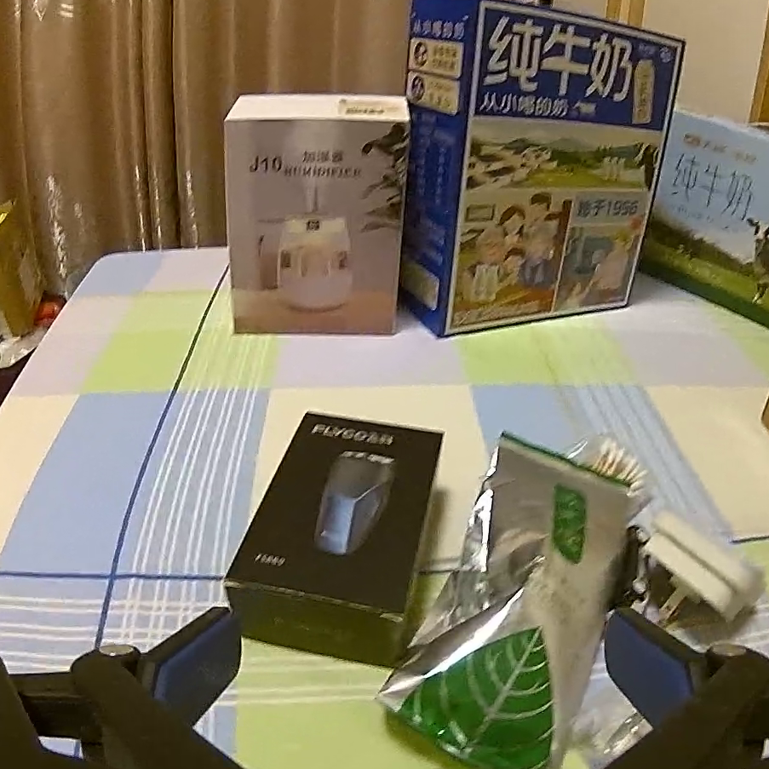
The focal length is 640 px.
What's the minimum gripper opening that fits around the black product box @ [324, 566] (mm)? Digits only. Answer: 79
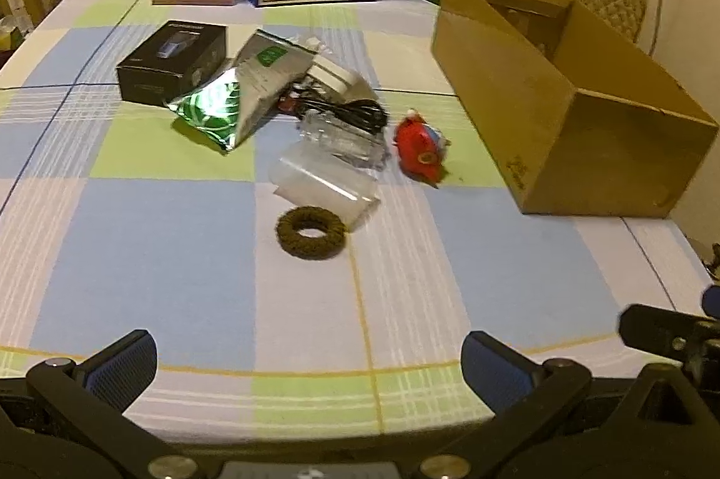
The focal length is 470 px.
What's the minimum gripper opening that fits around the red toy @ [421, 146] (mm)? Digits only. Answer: 54
